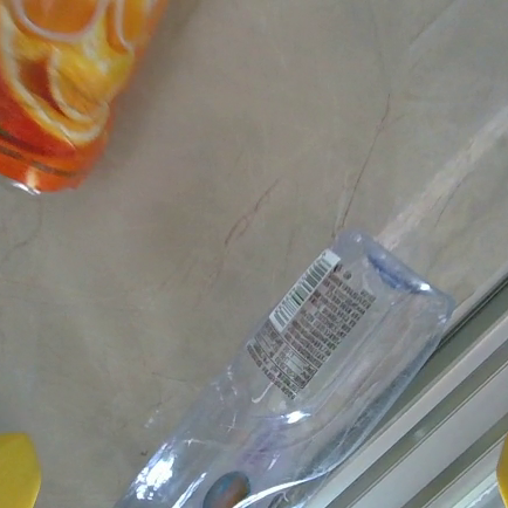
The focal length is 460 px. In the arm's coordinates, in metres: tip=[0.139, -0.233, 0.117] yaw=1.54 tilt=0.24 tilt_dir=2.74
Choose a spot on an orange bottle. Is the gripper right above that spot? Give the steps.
Orange bottle: pixel (25, 82)
Spot straight below the gripper: (248, 341)
Error right in the image: about -0.053 m
Error up in the image: about 0.078 m
Image right, in the arm's axes = (cos(yaw), sin(yaw)) = (cos(1.54), sin(1.54)) = (0.031, 1.000)
Image up, in the arm's axes = (-sin(yaw), cos(yaw)) = (-1.000, 0.031)
Move = error right * image right + error up * image up = -0.053 * (0.031, 1.000) + 0.078 * (-1.000, 0.031) = (-0.080, -0.051) m
Target = tip + move = (0.139, -0.233) + (-0.080, -0.051) = (0.059, -0.284) m
Length of the move = sqrt((-0.080)^2 + (-0.051)^2) = 0.095 m
Lined up (within 0.02 m)? 0.095 >= 0.02, so no
